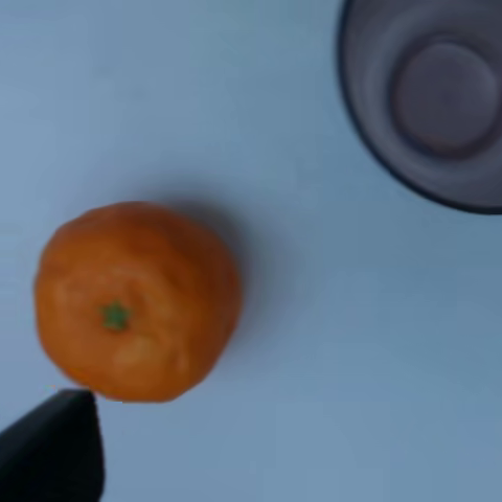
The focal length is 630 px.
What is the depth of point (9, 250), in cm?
26.0
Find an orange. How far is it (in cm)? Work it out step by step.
Position in the image: (136, 301)
Edge pixels: (42, 255), (224, 346)
Size in pixels = sqrt((224 - 42)**2 + (346 - 255)**2) = 203 px
True size ~ 6.9 cm
Depth = focal length * true size / size in pixels = 630 * 6.9 / 203 = 21.4 cm
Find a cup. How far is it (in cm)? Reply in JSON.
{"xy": [496, 99], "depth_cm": 23.9}
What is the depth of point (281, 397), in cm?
26.3
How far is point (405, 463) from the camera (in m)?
0.265
